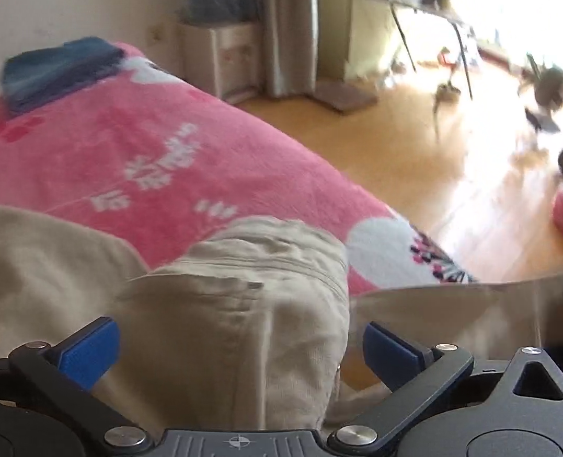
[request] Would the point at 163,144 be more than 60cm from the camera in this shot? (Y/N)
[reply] N
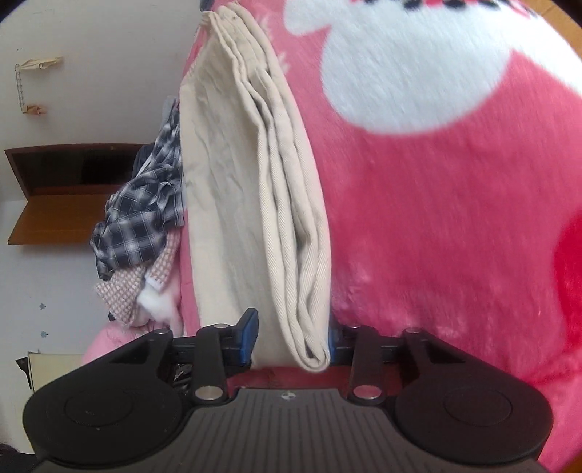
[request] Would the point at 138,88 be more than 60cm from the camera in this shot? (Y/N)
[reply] Y
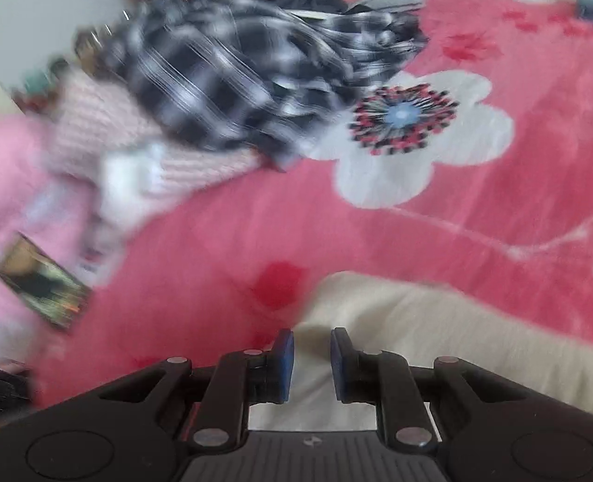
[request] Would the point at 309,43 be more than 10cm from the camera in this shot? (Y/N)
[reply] Y
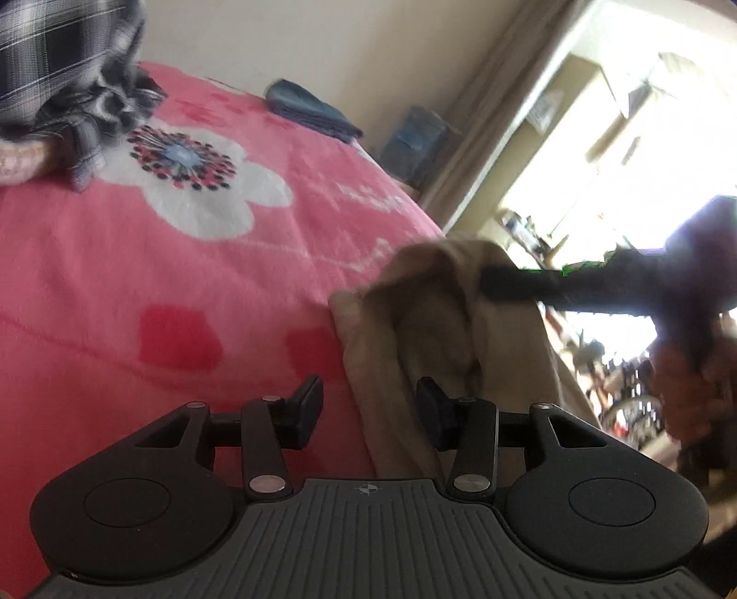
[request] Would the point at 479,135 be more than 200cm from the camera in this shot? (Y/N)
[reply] N
